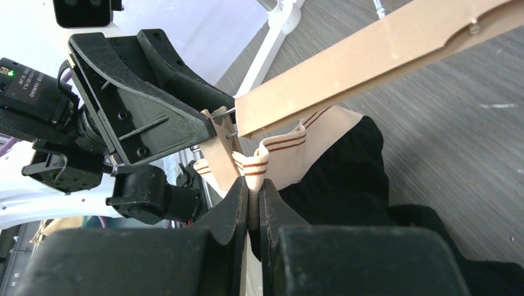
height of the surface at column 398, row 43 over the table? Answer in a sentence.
Relative to the table, the height of the surface at column 398, row 43 is 19.0cm.
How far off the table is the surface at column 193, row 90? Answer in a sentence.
Relative to the table, the height of the surface at column 193, row 90 is 20.7cm.
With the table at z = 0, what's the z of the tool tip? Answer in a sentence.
To bring its tips level with the table, the hand must descend 18.8cm.
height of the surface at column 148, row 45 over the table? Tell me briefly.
The surface at column 148, row 45 is 23.7cm above the table.
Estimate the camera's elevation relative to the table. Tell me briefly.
The camera is 28.9cm above the table.
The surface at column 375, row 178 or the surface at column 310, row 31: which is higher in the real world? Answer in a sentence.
The one that's higher is the surface at column 375, row 178.
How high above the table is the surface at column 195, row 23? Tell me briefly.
The surface at column 195, row 23 is 9.2cm above the table.
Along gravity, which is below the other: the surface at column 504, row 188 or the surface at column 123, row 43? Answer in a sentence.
Of the surface at column 504, row 188 and the surface at column 123, row 43, the surface at column 504, row 188 is lower.
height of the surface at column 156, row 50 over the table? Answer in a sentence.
Relative to the table, the height of the surface at column 156, row 50 is 23.2cm.
